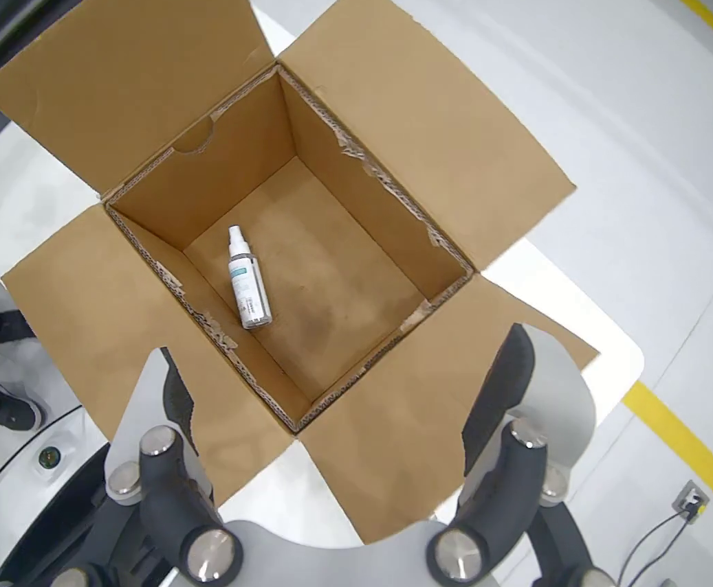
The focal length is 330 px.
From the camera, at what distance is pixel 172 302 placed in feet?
1.00

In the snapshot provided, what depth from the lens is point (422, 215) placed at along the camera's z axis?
0.34 m

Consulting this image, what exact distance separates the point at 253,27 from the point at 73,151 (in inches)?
7.91

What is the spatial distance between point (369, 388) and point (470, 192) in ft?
0.69

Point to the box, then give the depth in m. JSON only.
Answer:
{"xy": [362, 123], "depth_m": 0.341}

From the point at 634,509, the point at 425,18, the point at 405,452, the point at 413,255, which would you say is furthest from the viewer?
the point at 425,18

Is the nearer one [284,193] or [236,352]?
[236,352]

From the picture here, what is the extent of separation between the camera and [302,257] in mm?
478

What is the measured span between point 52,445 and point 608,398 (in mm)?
1000

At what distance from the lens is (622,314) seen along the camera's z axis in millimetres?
1124

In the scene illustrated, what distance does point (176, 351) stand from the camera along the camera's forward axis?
0.962 feet

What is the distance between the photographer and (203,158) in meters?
0.38

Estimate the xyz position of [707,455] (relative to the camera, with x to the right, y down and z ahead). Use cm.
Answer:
(121.7, 55.7, 105.9)

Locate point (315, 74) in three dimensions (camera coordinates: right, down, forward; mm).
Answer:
(-43, -221, 347)

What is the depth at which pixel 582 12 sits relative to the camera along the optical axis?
4.414 ft

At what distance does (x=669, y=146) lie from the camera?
124.7cm

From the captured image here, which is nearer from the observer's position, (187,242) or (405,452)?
(405,452)

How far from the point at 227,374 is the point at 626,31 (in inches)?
78.35
